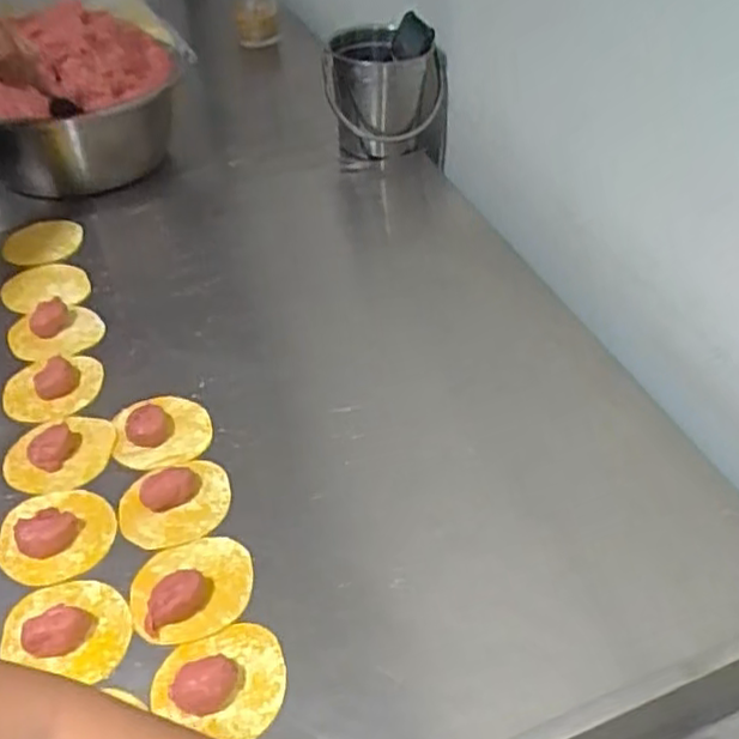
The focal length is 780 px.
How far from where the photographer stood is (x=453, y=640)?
1.670 ft

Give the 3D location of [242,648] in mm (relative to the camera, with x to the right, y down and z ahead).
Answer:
(-84, 184, 515)

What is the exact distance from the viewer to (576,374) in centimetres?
70.0

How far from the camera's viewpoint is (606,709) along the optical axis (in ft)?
1.411

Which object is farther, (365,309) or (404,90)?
(404,90)

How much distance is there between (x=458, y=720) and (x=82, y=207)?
72.0 centimetres

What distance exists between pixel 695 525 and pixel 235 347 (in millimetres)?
437

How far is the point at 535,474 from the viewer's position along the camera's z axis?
61.3 centimetres

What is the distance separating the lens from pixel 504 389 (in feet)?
2.263

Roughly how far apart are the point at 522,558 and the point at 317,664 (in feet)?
0.527

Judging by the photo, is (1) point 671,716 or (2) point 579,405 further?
(2) point 579,405

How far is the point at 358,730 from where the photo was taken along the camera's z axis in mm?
468

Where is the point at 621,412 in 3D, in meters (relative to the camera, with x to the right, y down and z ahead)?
(0.215, 0.037, 0.658)

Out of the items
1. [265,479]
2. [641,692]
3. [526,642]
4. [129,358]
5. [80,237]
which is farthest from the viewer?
[80,237]

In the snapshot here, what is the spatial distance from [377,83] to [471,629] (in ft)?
2.087

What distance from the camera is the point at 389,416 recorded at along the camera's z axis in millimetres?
674

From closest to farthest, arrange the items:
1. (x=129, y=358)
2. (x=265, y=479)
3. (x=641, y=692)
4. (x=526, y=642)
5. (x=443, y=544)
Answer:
(x=641, y=692)
(x=526, y=642)
(x=443, y=544)
(x=265, y=479)
(x=129, y=358)

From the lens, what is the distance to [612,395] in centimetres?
67.2

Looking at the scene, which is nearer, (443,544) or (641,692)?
(641,692)

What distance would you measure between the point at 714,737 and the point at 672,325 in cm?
49.7

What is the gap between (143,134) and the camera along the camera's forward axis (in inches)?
41.24

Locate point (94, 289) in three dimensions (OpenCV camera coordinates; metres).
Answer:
(-0.294, -0.086, 0.837)

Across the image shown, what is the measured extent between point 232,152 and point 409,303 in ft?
1.286
